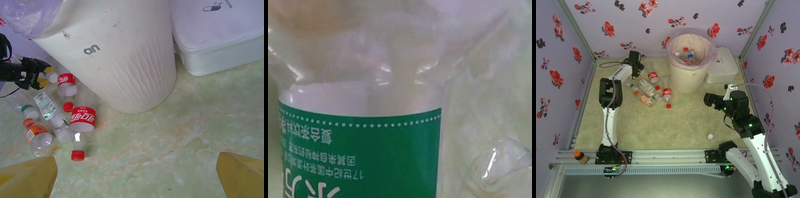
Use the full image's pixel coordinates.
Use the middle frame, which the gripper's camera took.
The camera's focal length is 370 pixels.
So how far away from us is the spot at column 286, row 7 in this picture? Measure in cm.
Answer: Looks like 8.9 centimeters.
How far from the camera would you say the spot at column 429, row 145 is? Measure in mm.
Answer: Close to 85 millimeters.
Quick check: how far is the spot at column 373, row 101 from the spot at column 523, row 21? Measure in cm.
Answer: About 11.1 centimeters.
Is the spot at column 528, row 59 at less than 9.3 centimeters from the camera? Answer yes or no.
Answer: No.
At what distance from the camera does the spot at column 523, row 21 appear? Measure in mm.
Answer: About 166 millimeters.
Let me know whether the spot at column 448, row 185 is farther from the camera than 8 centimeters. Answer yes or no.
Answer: Yes.
